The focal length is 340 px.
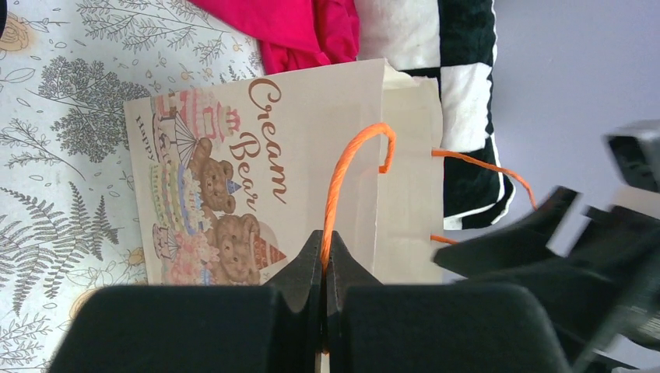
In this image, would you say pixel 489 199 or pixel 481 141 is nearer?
pixel 481 141

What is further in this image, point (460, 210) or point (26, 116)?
point (460, 210)

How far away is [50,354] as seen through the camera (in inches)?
11.20

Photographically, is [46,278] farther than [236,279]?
Yes

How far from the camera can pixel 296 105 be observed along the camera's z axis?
193 mm

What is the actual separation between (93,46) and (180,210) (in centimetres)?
17.0

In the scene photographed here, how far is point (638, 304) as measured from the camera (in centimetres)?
18.0

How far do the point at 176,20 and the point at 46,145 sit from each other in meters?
0.183

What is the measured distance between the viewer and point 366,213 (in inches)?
7.04

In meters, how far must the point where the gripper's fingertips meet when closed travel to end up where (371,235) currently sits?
0.038

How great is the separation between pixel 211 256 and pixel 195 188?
0.056 meters

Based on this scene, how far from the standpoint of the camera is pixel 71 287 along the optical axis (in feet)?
0.966

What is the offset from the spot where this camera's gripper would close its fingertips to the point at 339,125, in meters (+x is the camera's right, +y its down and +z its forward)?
(0.007, -0.054, 0.031)

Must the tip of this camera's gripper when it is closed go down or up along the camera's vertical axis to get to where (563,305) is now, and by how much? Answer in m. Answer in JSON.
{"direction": "down", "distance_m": 0.050}

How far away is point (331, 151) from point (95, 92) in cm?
25.2

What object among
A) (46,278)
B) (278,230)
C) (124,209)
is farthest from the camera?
(124,209)

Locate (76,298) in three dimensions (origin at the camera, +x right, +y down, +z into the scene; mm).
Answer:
(-230, 97, 298)

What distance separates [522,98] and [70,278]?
2.727 ft

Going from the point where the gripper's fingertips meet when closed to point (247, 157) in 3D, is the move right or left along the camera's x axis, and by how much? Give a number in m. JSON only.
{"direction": "left", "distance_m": 0.054}

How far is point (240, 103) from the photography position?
0.219m

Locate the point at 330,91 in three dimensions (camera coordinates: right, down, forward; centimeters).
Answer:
(-0.1, -5.3, 18.0)

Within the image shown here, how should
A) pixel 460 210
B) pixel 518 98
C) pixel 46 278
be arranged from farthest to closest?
pixel 518 98
pixel 460 210
pixel 46 278

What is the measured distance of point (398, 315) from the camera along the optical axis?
0.106ft

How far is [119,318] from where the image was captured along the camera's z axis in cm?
3.2

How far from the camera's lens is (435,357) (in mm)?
30

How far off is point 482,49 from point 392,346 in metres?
0.658

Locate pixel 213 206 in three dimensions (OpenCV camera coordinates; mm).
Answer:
(-90, 12, 254)
